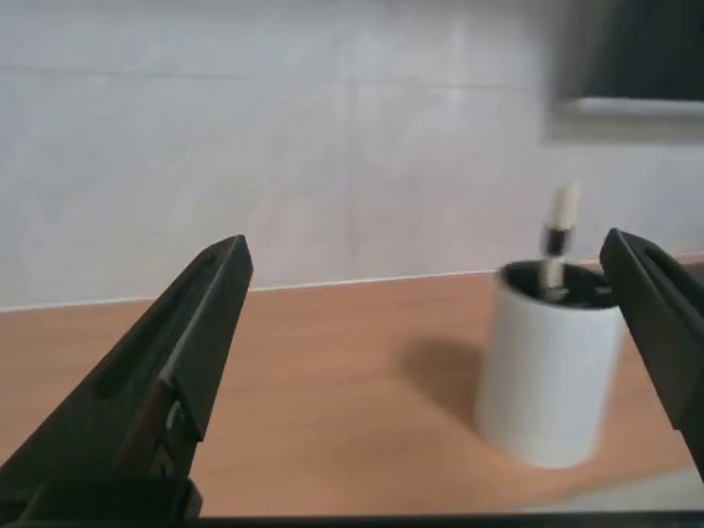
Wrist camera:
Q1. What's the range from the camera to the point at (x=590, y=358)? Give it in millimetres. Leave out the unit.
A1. 500

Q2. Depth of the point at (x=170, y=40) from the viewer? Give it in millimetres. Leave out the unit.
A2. 809

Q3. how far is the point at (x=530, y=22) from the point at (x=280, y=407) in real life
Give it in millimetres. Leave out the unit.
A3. 854

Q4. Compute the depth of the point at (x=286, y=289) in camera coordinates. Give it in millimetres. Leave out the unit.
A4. 966

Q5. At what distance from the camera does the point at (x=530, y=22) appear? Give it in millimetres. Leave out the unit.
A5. 923

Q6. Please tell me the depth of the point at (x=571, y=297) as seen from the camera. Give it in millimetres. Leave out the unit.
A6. 511

